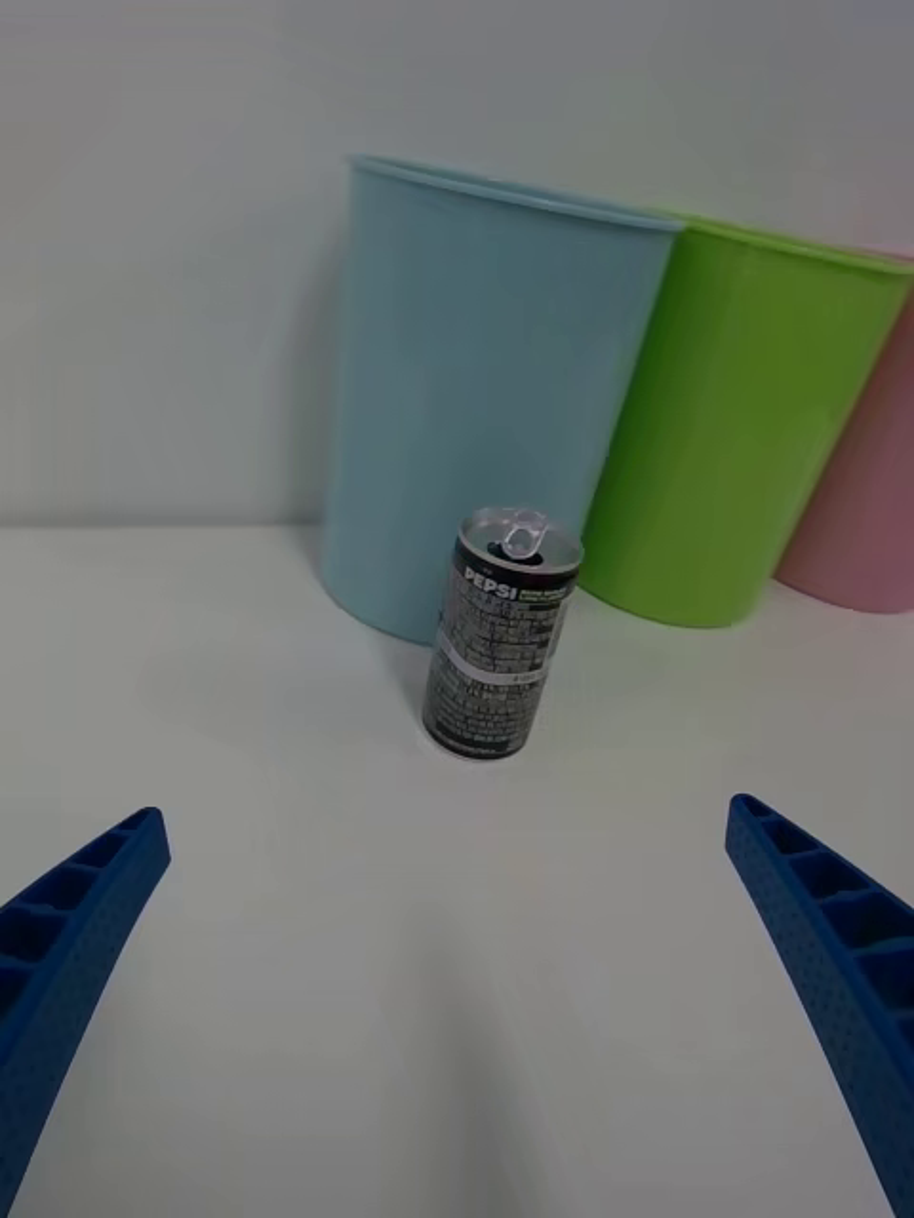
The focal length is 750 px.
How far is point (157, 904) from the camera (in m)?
0.247
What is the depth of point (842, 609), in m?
0.544
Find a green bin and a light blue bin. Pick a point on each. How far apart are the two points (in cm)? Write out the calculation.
Green bin: at (743, 448), depth ~ 41.6 cm
Light blue bin: at (476, 381), depth ~ 33.6 cm
Offset in the image plane ~ 15.2 cm
Depth offset = 41.6 - 33.6 = 8.0 cm
Total distance = sqrt(offset in the image plane**2 + depth offset**2) = sqrt(15.2**2 + 8.0**2) = 17.2 cm
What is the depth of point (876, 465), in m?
0.493
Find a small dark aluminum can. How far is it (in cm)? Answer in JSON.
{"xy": [499, 636], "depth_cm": 30.3}
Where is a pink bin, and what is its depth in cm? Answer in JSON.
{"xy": [857, 495], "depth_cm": 50.6}
